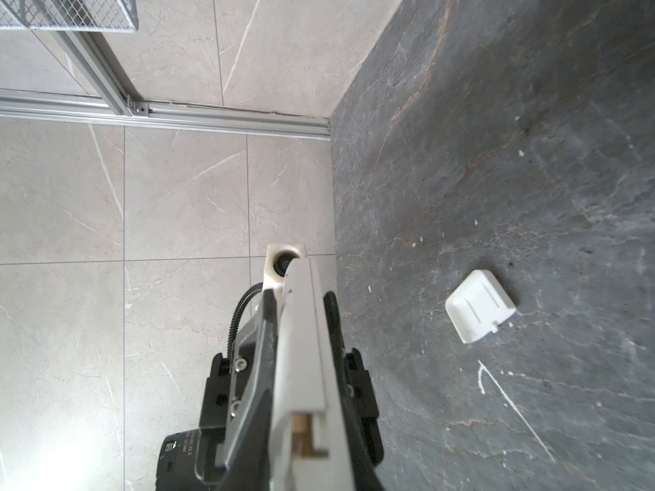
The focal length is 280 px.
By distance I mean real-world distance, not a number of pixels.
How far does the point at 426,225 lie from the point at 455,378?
0.472ft

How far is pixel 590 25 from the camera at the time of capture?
0.170 meters

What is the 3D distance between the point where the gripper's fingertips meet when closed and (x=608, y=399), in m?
0.182

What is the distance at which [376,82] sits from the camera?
15.74 inches

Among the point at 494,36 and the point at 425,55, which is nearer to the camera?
the point at 494,36

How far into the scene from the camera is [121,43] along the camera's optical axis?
389 millimetres

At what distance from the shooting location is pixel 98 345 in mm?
499

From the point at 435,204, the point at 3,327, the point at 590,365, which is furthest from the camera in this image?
the point at 3,327

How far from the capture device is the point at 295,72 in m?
0.489

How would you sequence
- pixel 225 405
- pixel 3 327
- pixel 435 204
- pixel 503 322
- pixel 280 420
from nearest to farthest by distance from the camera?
pixel 280 420 < pixel 225 405 < pixel 503 322 < pixel 435 204 < pixel 3 327

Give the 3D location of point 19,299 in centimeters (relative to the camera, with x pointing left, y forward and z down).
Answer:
(57.7, 46.3, 9.4)

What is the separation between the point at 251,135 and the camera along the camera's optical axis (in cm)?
62.4

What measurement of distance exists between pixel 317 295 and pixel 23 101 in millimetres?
730

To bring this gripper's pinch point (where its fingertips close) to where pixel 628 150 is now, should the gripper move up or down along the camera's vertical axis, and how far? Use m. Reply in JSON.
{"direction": "up", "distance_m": 0.097}

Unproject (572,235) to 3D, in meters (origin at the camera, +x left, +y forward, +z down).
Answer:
(-0.148, 0.180, -0.006)

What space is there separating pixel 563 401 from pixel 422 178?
0.679 ft

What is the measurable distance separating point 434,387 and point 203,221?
1.672 ft

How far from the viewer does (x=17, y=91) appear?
0.462m

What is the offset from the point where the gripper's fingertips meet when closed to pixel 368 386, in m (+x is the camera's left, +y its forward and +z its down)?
(-0.033, 0.076, 0.030)

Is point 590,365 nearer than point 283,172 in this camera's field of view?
Yes

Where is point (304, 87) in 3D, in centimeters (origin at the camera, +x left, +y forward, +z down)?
(4.8, 53.5, -28.9)

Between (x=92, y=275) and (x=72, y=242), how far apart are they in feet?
0.229

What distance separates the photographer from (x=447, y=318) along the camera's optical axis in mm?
280

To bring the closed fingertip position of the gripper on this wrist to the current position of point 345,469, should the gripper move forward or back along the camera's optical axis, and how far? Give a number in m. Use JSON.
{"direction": "back", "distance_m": 0.035}

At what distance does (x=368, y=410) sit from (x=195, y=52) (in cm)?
51.7

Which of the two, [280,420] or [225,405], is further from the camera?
[225,405]

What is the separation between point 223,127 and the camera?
1.954 ft
